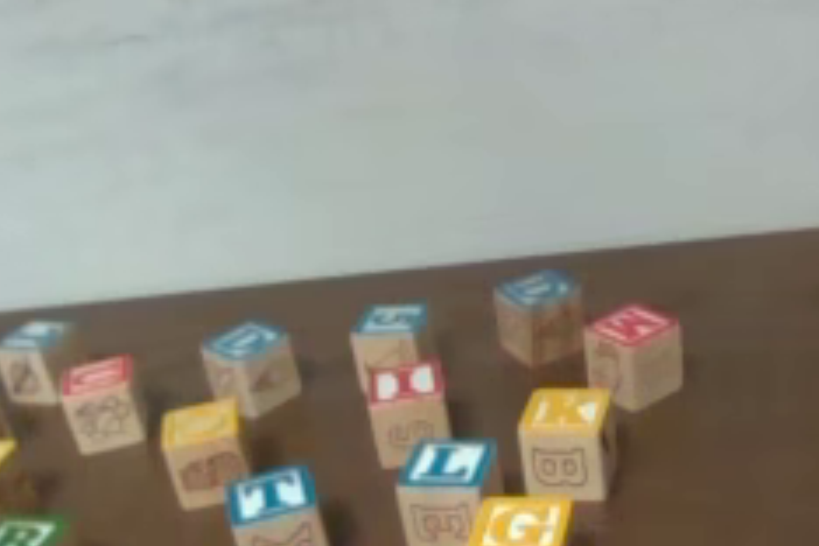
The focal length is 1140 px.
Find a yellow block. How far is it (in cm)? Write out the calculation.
Location: (519, 519)
Edges: (474, 526), (568, 526)
Apparent size = 568 - 474 = 94 px
Real size ≈ 3.0 cm
Distance = focal length × real size / apparent size = 1140 × 3.0 / 94 = 36.4 cm
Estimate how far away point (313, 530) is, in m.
0.387
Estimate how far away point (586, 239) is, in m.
0.611
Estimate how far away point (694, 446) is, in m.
0.435
